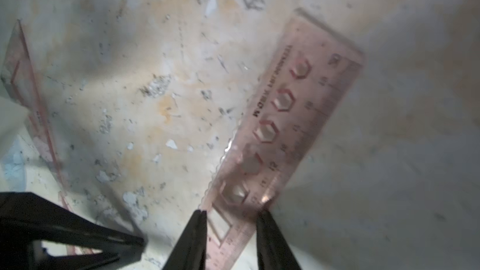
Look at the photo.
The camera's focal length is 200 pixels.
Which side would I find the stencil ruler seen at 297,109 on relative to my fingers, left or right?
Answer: Right
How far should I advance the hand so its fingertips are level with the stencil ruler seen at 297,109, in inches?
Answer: Approx. 0.3 inches
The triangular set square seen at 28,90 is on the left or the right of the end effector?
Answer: Left
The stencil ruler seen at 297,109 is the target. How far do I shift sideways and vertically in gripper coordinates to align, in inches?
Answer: Right by 1.1 inches, then up by 2.1 inches
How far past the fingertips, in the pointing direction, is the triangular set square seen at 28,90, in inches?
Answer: Approx. 3.5 inches
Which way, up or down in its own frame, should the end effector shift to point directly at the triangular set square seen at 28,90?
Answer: Up
